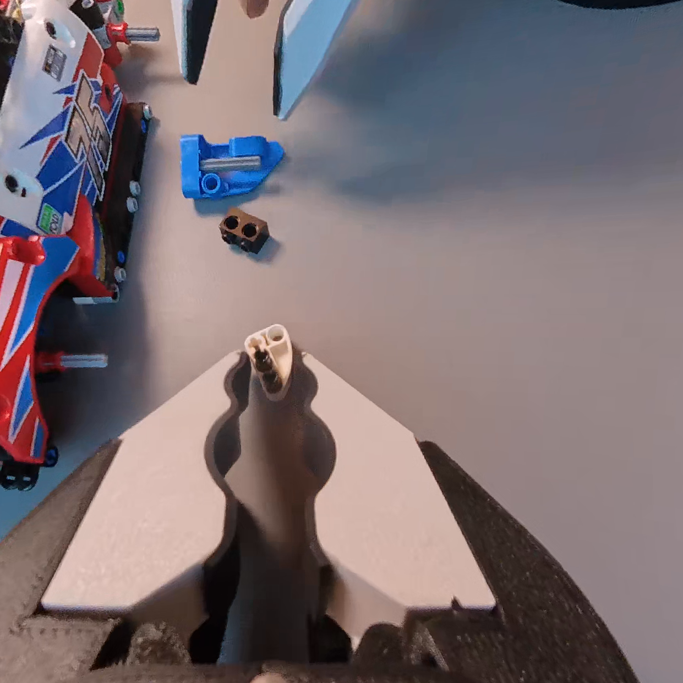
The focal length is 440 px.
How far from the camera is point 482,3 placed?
0.223 meters

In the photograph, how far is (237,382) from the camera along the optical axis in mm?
118

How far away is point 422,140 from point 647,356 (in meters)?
0.113

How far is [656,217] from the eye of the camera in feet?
0.590

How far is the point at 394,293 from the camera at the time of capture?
6.61 inches

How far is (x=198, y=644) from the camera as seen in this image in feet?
0.387

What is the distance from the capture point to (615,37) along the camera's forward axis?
8.38 inches

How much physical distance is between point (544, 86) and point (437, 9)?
61 mm

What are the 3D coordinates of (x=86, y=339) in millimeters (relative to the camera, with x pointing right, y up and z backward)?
(-100, 0, -159)

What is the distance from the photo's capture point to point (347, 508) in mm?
77

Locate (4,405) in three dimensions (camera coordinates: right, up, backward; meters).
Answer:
(-0.093, -0.017, -0.106)

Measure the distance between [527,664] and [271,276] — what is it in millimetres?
141

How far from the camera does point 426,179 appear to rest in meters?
0.187

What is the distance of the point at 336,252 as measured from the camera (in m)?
0.175

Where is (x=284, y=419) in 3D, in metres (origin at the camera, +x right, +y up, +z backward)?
(-0.021, -0.028, -0.148)
